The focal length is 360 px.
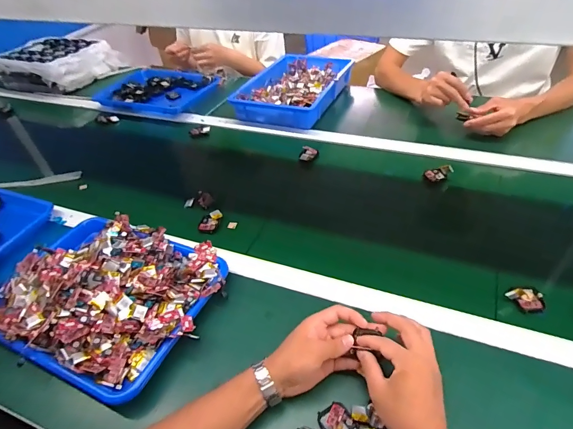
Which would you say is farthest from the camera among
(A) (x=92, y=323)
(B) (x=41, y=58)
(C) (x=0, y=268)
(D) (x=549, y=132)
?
(B) (x=41, y=58)

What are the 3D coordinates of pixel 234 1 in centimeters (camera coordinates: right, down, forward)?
(-4.5, -18.8, 33.5)

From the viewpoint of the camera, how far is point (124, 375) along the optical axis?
0.474 meters

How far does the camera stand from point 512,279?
53.2 cm

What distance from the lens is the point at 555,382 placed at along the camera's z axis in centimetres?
42.2

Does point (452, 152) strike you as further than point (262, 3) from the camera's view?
Yes

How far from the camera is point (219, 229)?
2.288ft

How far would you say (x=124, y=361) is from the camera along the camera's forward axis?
0.478 m

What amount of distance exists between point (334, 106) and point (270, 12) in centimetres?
70.1

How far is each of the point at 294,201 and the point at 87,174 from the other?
495mm

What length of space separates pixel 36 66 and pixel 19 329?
3.359 feet

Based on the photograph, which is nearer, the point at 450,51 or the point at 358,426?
the point at 358,426

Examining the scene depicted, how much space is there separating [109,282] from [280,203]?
40.4 centimetres

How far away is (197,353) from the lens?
508mm

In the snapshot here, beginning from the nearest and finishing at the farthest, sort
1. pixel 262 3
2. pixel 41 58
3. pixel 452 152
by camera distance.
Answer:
pixel 262 3 → pixel 452 152 → pixel 41 58

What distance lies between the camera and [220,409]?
0.400 m

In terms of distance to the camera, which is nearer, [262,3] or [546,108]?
[262,3]

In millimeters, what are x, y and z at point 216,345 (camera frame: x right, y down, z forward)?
(-101, 190, 520)

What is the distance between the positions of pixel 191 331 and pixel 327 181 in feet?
1.542

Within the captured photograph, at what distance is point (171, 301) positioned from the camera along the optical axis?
524mm

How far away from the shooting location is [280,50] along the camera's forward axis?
1243 mm

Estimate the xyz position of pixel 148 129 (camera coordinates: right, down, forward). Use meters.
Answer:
(-0.417, -0.254, 1.140)

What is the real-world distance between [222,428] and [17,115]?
1.381 meters
